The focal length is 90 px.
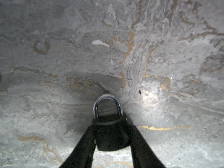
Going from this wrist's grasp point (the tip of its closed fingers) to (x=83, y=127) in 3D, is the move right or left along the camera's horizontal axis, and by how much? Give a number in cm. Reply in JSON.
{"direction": "left", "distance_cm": 2.9}

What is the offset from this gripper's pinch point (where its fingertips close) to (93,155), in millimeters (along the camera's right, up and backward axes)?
(-20, -28, -11)

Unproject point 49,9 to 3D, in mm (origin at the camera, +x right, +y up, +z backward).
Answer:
(-50, 55, -72)

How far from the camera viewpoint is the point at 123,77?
0.277 feet

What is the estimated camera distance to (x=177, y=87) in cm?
8.6

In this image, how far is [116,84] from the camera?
0.087 m

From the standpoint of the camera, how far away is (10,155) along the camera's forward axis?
0.362 ft

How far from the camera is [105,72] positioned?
0.084 metres

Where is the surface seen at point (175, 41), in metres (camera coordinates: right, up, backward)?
(0.053, 0.033, -0.076)

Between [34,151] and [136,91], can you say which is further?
[34,151]

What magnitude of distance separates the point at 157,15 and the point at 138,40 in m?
0.022

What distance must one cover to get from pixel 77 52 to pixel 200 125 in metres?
0.135

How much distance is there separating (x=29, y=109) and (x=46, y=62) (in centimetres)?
4.9

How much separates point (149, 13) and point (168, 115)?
0.285 ft

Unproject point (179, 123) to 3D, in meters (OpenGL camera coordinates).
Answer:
(0.067, -0.037, -0.095)

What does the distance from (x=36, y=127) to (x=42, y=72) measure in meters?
0.056

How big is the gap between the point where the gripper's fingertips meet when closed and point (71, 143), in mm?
46

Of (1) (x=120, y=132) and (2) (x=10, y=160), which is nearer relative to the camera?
(1) (x=120, y=132)

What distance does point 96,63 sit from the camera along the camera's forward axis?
8.2cm

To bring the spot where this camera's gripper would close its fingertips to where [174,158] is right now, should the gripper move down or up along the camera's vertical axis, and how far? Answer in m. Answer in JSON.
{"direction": "down", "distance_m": 0.030}

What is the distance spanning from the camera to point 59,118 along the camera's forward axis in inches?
3.82

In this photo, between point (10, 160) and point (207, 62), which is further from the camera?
point (10, 160)

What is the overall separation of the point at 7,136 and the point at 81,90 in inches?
3.78

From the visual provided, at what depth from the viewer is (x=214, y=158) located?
4.12 inches

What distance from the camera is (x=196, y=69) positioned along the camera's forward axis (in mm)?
81
